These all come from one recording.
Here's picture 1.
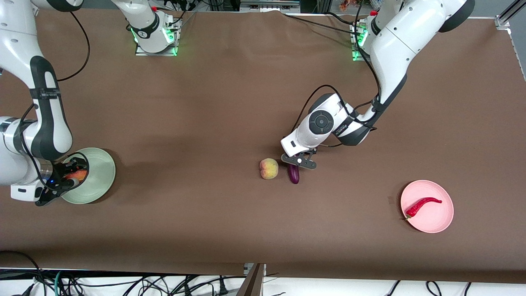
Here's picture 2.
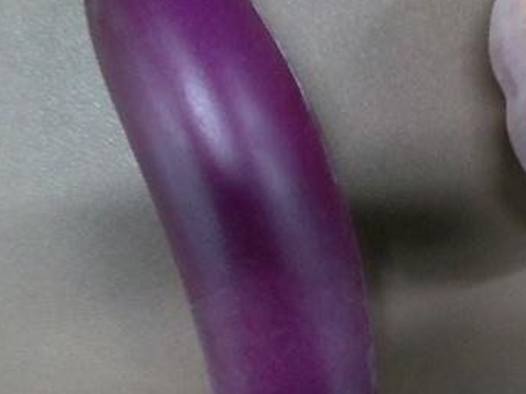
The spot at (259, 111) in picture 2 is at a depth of 0.11 m.
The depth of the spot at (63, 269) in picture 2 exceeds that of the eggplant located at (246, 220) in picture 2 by 0.05 m.
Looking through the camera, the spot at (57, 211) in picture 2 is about 0.16 m away.
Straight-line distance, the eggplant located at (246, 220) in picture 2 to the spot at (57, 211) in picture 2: 0.07 m.
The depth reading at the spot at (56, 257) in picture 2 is 0.16 m.
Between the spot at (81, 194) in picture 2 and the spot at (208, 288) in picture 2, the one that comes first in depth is the spot at (208, 288) in picture 2.
